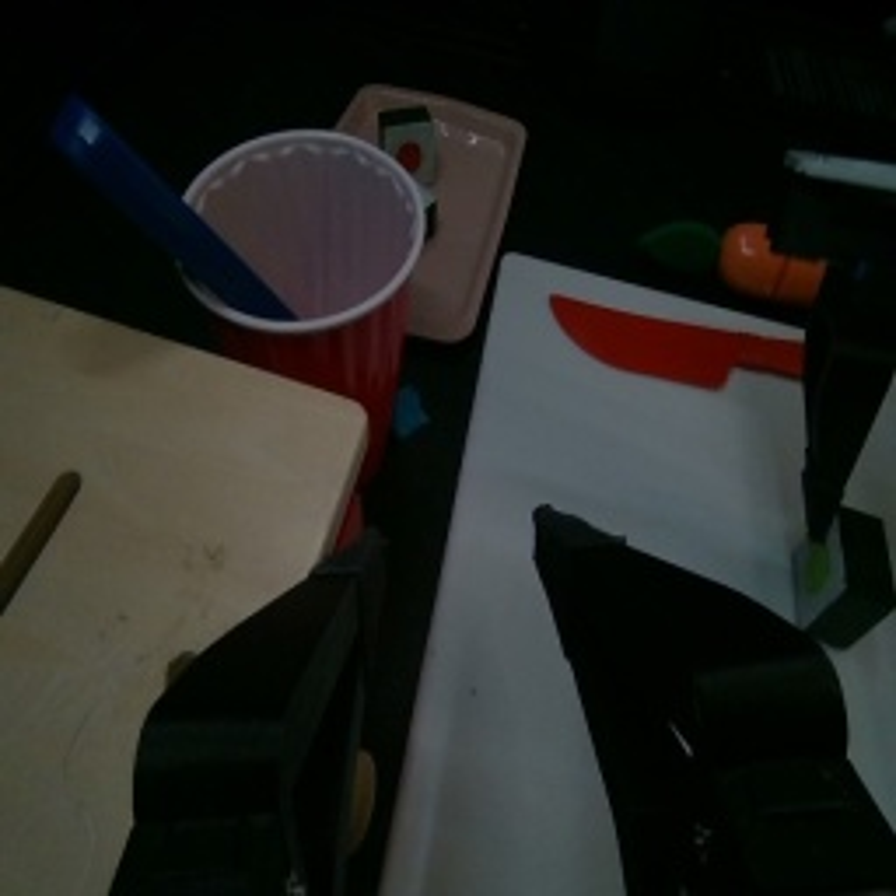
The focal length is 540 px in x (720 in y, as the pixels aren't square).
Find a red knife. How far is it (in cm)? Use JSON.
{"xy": [656, 348], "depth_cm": 32.1}
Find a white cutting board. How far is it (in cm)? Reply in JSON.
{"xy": [502, 785], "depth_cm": 20.4}
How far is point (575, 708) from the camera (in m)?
0.22
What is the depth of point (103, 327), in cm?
16.8
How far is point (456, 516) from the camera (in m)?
0.26
